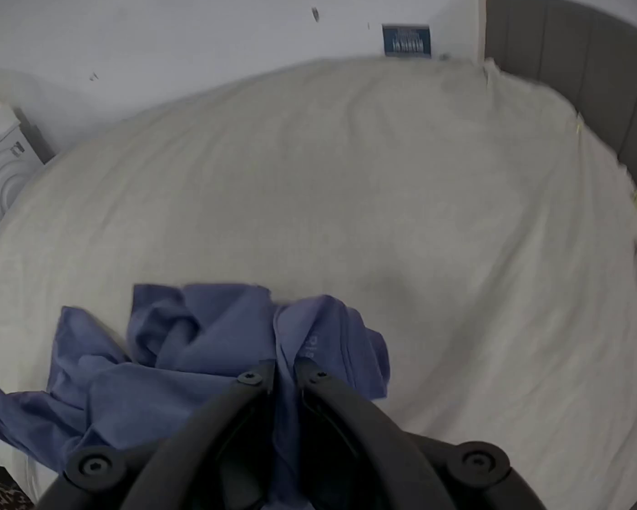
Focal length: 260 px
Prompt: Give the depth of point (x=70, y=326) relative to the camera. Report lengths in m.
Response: roughly 0.197 m

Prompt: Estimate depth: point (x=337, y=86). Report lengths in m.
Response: roughly 0.497 m

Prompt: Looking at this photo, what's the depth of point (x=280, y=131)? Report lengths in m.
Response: roughly 0.389 m

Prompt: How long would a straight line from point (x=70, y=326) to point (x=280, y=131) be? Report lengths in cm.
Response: roughly 41.3 cm

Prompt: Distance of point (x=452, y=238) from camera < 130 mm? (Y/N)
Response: N

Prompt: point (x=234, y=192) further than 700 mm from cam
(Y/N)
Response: N

